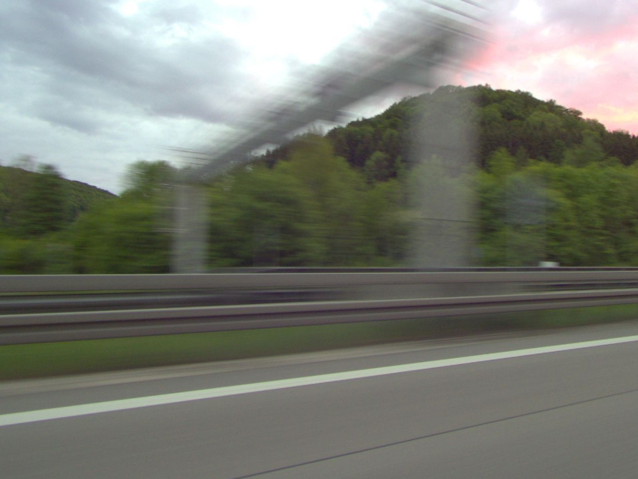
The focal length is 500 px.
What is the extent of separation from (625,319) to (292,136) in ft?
36.4

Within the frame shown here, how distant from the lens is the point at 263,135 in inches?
740

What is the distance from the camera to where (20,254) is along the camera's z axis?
65878 millimetres

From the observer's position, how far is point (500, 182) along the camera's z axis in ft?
233

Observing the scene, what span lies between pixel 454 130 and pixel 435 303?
4108mm

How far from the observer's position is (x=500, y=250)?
5513 centimetres

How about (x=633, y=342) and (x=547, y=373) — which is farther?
(x=633, y=342)

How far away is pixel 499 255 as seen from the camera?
5575 centimetres

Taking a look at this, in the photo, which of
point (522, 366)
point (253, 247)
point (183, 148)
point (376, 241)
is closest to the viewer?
point (522, 366)

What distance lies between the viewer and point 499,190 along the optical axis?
6181cm

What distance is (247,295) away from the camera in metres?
9.94

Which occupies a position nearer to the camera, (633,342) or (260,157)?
(633,342)

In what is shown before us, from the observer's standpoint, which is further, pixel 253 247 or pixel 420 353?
pixel 253 247

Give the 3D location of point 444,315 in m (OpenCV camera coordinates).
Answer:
(2.29, 1.33, 9.02)

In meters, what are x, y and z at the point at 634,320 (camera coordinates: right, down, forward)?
(7.34, 1.81, 11.43)

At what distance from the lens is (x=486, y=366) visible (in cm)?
658

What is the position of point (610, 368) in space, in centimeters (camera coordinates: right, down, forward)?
(386, 164, 649)

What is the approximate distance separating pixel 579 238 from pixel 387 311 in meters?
59.1

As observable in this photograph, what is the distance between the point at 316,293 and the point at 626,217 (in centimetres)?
7579

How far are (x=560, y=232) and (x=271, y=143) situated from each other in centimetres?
4831

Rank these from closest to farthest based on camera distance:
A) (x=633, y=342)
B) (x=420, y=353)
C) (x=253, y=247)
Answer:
(x=420, y=353) → (x=633, y=342) → (x=253, y=247)

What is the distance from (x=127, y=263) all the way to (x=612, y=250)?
55.3 m

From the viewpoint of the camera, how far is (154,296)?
30.6 ft
